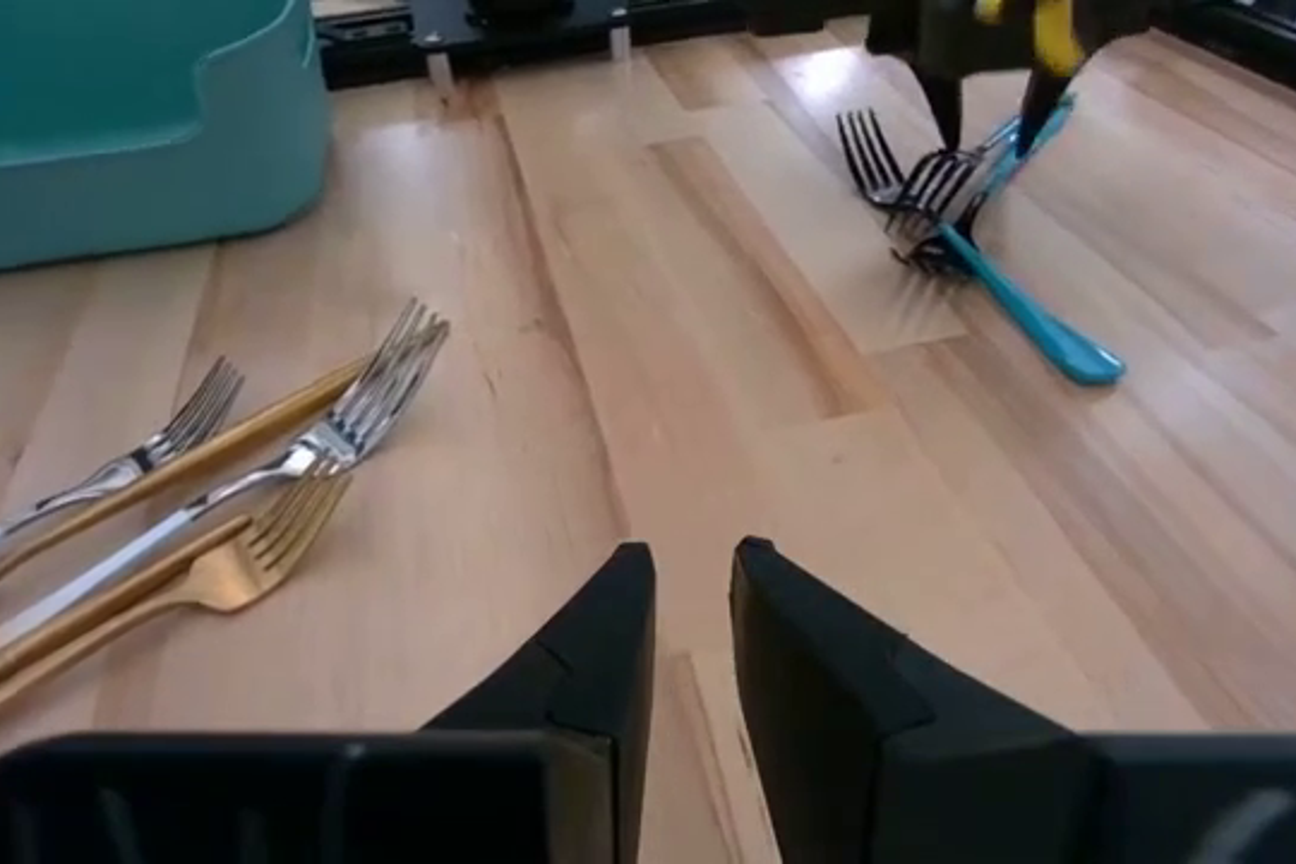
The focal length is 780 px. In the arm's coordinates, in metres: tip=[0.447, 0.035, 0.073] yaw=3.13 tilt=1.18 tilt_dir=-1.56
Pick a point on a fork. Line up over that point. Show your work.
Fork: pixel (243, 560)
Where the gripper would land: (700, 806)
Error right in the image ≈ -0.122 m
Error up in the image ≈ 0.067 m
Image right, in the arm's axes = (cos(yaw), sin(yaw)) = (cos(3.13), sin(3.13)) = (-1.000, 0.012)
Image up, in the arm's axes = (-sin(yaw), cos(yaw)) = (-0.012, -1.000)
Move = error right × image right + error up × image up = -0.122 × (-1.000, 0.012) + 0.067 × (-0.012, -1.000) = (0.121, -0.068) m
Goal = tip + move = (0.447, 0.035) + (0.121, -0.068) = (0.568, -0.033) m
Distance to move = √(0.121² + (-0.068)²) = 0.139 m
Lined up to begin with (within 0.02 m)? 0.139 ≥ 0.02, so no
